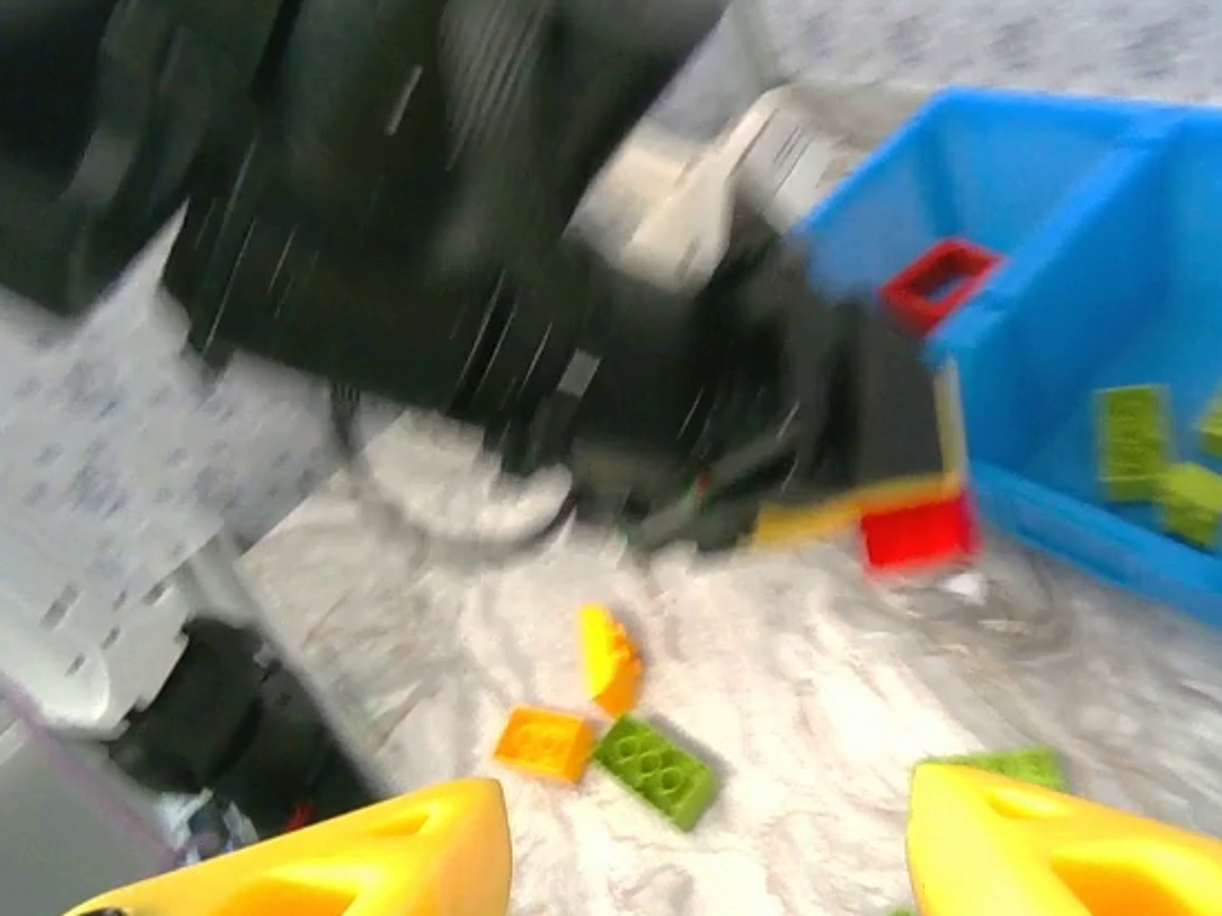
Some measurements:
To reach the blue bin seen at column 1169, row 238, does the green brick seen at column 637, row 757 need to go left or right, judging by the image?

Right

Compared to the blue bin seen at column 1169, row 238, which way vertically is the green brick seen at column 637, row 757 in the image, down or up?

Down

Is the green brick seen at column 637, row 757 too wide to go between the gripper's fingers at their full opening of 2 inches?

No

